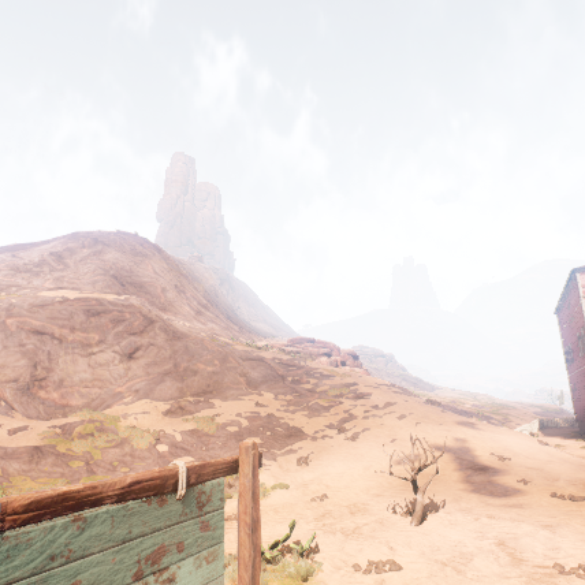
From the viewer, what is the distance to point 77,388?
23.1m

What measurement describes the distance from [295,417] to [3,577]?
19.7 metres

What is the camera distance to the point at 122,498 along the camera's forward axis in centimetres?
262

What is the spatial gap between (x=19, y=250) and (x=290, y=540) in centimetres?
4422

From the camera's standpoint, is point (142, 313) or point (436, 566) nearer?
point (436, 566)

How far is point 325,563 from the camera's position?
7325 millimetres

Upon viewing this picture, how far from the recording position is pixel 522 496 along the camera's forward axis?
11.6 meters

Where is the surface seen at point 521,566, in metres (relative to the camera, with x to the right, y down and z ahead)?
(3.70, 4.45, 6.93)

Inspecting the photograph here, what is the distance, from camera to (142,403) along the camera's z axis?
2162 centimetres

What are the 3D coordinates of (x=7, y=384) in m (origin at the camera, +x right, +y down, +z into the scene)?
(-13.57, 4.46, 20.91)

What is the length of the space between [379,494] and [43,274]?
34924 mm

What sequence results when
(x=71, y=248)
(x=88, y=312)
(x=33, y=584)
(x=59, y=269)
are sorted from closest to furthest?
(x=33, y=584)
(x=88, y=312)
(x=59, y=269)
(x=71, y=248)

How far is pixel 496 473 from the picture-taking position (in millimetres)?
13896

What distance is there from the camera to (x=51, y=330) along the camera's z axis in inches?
973

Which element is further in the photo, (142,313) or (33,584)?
(142,313)

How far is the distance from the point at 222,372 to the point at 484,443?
1390 centimetres

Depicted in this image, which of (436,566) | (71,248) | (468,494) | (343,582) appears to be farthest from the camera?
(71,248)

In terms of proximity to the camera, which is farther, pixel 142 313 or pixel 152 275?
pixel 152 275

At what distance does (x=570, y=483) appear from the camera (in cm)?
1275

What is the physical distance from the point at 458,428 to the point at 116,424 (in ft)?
48.6

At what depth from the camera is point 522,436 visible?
62.2ft

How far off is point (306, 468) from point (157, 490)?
567 inches

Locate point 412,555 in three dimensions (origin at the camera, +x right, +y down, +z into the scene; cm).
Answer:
(212, 468, 761)
